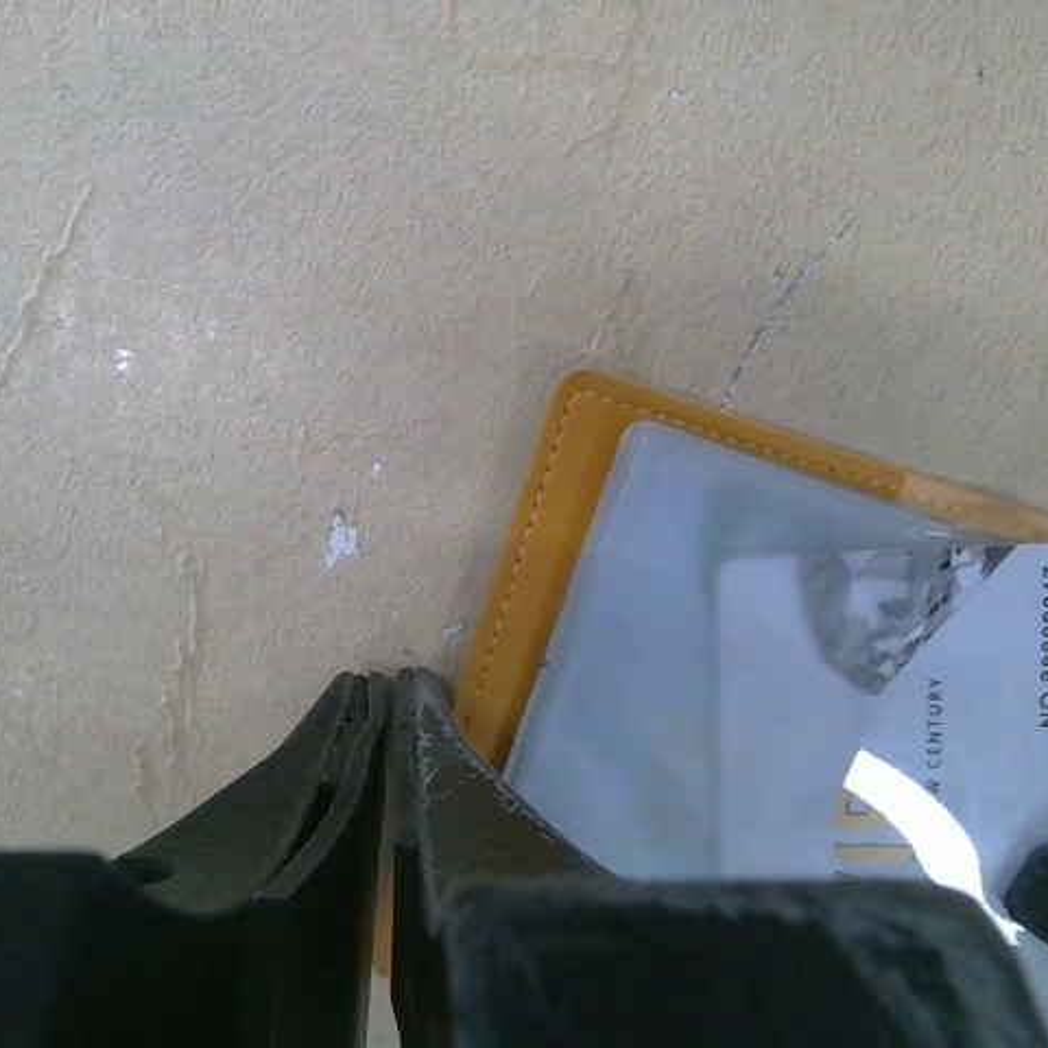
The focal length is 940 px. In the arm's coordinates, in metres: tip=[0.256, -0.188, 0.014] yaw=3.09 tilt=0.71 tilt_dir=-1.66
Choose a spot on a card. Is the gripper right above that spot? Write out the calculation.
Card: at (902, 653)
Spot straight below the gripper: (389, 684)
Offset right in the image ≈ 0.080 m
Offset up in the image ≈ 0.007 m
Image right, in the arm's axes = (cos(yaw), sin(yaw)) = (cos(3.09), sin(3.09)) = (-0.999, 0.052)
Image up, in the arm's axes = (-sin(yaw), cos(yaw)) = (-0.052, -0.999)
Move = offset right × image right + offset up × image up = 0.080 × (-0.999, 0.052) + 0.007 × (-0.052, -0.999) = (-0.080, -0.003) m
Target = tip + move = (0.256, -0.188) + (-0.080, -0.003) = (0.176, -0.191) m
Length of the move = √((-0.080)² + (-0.003)²) = 0.080 m
Lined up (within 0.02 m)? 0.080 ≥ 0.02, so no
